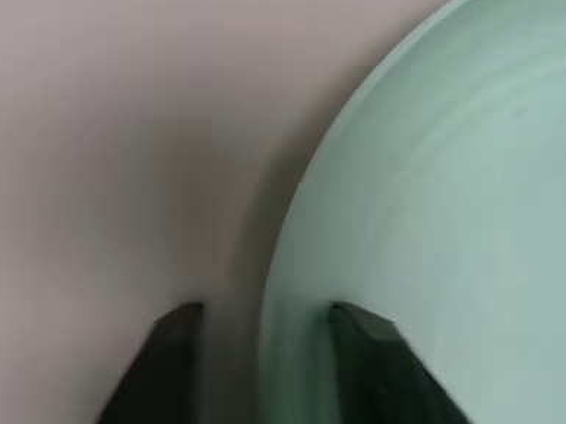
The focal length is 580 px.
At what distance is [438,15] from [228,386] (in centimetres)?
8.6

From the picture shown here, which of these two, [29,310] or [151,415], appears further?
[29,310]

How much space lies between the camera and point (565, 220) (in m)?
0.128

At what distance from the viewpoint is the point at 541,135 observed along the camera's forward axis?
0.127 meters

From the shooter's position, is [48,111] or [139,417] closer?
[139,417]

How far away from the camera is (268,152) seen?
13.9 cm

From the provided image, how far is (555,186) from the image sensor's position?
0.128 metres

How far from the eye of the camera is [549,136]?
0.128 meters

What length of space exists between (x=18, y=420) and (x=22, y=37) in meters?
0.093

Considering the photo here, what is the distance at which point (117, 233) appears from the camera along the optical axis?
0.434 ft

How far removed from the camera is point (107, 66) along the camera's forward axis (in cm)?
13.9

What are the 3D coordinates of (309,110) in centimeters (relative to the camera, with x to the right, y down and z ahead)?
(0.6, -2.4, 14.1)

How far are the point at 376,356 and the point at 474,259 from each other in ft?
0.139

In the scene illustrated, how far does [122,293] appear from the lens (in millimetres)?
130

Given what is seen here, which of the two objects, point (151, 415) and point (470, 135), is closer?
point (151, 415)

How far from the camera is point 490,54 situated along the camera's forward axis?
124 millimetres

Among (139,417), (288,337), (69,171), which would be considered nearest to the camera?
(139,417)

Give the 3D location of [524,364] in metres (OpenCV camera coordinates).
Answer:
(0.050, 0.032, 0.124)

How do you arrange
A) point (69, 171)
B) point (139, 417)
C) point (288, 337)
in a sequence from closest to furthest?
1. point (139, 417)
2. point (288, 337)
3. point (69, 171)

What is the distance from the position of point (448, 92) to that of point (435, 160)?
1.4 centimetres

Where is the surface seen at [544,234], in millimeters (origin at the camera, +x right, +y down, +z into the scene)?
(54, 5, 127)

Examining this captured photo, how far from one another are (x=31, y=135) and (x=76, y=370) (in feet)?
0.190

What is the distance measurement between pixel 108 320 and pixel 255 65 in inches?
2.77
